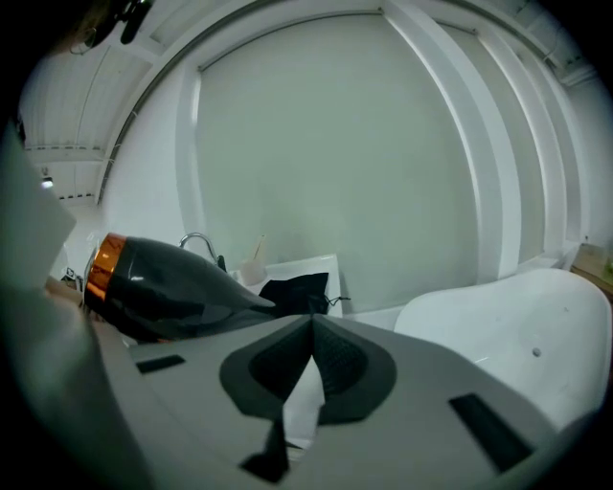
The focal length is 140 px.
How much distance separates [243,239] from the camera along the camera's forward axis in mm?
756

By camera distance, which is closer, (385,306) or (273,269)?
(273,269)

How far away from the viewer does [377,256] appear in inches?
25.95

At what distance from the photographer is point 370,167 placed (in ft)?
1.947

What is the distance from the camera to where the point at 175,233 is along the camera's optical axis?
2.232 ft

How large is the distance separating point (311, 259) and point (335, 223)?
0.219 m

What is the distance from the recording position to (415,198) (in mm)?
580

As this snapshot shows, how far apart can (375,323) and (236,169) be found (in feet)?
3.530

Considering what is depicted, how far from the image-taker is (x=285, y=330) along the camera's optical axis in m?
0.081

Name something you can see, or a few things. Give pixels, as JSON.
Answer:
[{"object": "dryer", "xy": [164, 288]}]

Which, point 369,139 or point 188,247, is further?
point 188,247

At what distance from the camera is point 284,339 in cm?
7.3

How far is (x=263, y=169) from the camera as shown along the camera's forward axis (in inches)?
26.43

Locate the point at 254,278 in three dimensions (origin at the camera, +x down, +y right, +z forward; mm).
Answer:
(134, -210, 530)

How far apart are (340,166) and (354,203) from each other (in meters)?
0.187

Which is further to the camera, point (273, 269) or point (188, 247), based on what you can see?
point (188, 247)

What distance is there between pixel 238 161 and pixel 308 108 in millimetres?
467

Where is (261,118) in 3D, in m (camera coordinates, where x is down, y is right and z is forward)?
(-0.685, -0.260, 0.621)
